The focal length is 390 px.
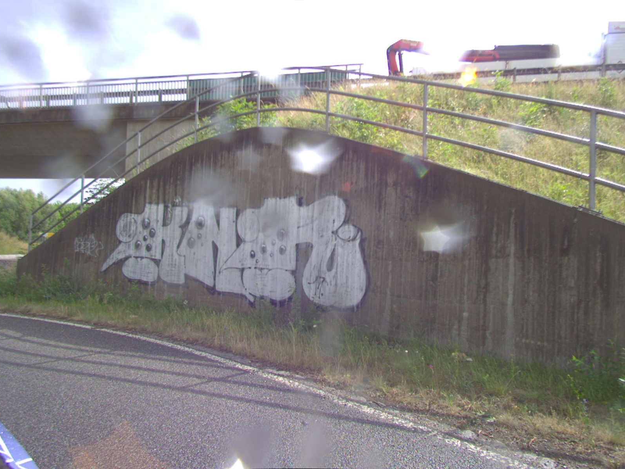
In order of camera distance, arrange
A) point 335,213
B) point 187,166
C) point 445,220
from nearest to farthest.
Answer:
point 445,220, point 335,213, point 187,166

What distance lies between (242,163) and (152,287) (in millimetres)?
3700

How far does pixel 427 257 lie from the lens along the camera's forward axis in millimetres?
5691

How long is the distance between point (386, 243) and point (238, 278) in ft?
10.8

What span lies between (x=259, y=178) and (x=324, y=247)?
2.06 metres

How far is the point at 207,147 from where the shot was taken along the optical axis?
28.2 feet

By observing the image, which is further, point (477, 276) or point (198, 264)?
point (198, 264)

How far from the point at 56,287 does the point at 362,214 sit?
7.80m

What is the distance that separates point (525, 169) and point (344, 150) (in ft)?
9.95

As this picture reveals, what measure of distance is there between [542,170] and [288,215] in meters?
4.38

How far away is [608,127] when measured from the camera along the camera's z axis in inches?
331

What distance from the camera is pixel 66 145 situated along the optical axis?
661 inches

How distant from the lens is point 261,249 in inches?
302

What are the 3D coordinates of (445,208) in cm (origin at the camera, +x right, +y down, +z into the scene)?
(188, -35, 558)

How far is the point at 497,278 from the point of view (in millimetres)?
5113

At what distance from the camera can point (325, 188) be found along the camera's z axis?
6852 mm

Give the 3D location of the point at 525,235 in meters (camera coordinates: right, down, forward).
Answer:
(2.64, 0.01, 4.93)

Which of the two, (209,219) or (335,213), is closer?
(335,213)

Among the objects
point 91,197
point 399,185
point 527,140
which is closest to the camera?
point 399,185

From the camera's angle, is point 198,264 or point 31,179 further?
point 31,179

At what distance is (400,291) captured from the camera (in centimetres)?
593

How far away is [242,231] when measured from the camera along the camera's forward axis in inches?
312

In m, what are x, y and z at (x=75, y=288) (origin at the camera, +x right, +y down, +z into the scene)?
(-5.80, 1.28, 9.37)
